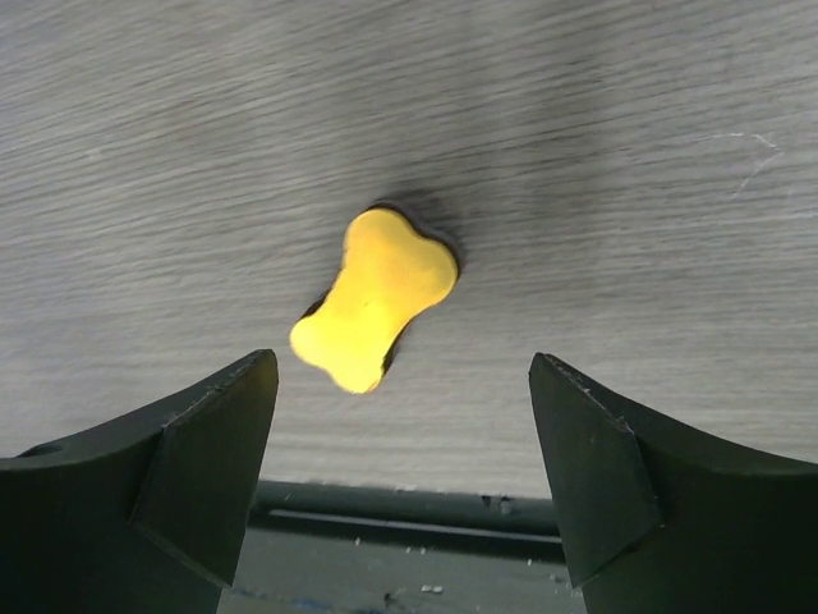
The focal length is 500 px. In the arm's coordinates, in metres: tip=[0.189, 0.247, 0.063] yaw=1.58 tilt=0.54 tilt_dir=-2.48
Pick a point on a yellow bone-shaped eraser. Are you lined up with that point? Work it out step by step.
Yellow bone-shaped eraser: at (375, 298)
Where the gripper would land: (444, 306)
Gap right in the picture ~ -0.019 m
Gap up in the picture ~ 0.009 m
Picture right, in the arm's axes = (cos(yaw), sin(yaw)) = (cos(1.58), sin(1.58)) = (-0.009, 1.000)
Picture up, in the arm's axes = (-sin(yaw), cos(yaw)) = (-1.000, -0.009)
Move = gap right * picture right + gap up * picture up = -0.019 * (-0.009, 1.000) + 0.009 * (-1.000, -0.009) = (-0.009, -0.019) m
New position = tip + move = (0.189, 0.247) + (-0.009, -0.019) = (0.180, 0.228) m
Length of the move = sqrt((-0.009)**2 + (-0.019)**2) = 0.021 m
Lined up (within 0.02 m)? 0.021 >= 0.02, so no
